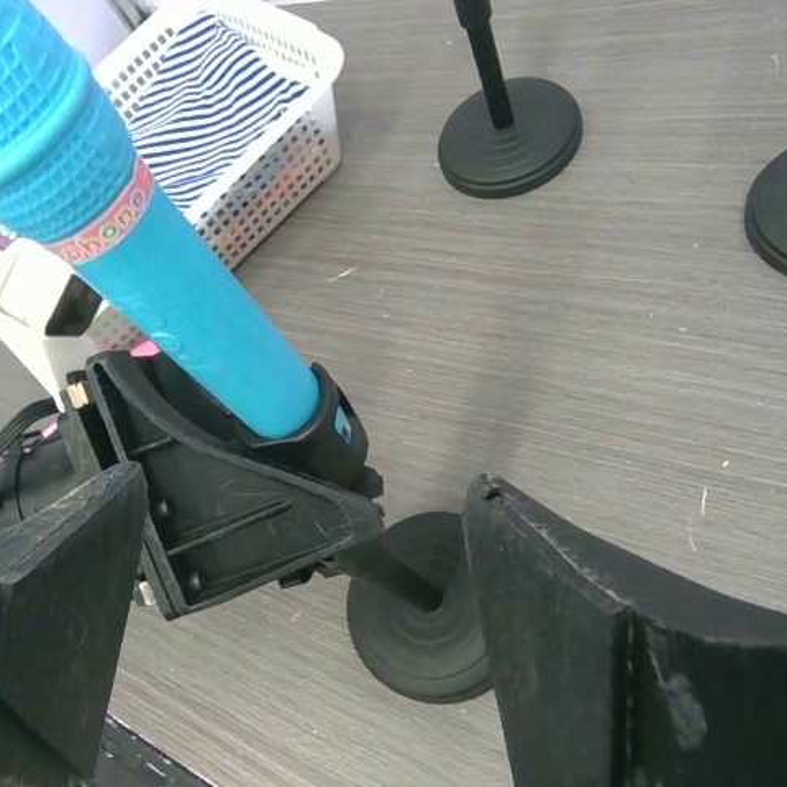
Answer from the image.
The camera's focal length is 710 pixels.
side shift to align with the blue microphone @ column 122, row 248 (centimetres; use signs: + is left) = 4.7
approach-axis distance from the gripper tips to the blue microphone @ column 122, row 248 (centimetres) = 6.5
